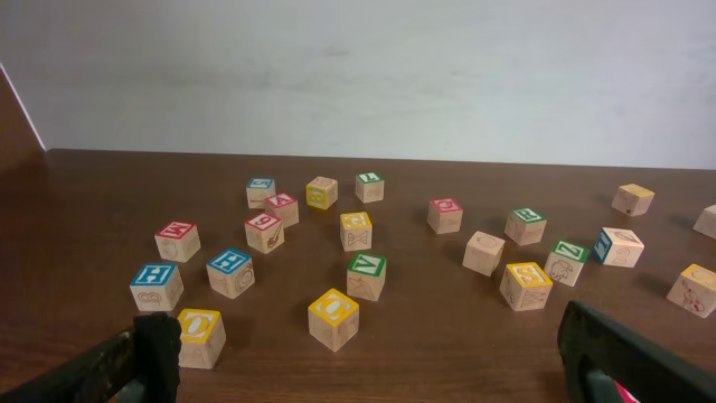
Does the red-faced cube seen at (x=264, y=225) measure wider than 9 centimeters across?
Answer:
no
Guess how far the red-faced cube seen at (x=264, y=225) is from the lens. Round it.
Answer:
40 centimeters
